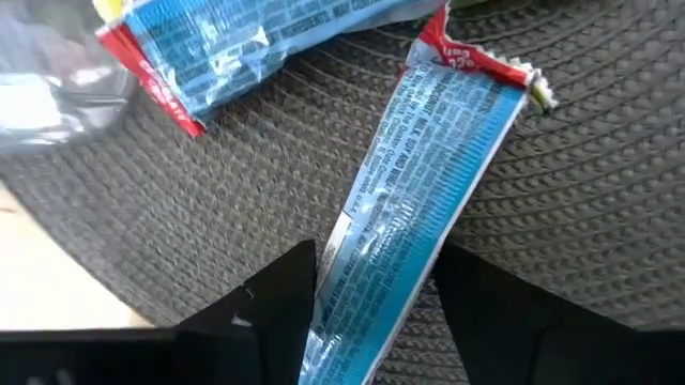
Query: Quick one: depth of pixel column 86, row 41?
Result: 10.1 cm
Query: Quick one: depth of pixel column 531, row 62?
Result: 8.6 cm
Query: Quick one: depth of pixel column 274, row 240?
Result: 10.5 cm
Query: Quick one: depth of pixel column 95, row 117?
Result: 10.7 cm
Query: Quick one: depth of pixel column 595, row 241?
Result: 8.8 cm
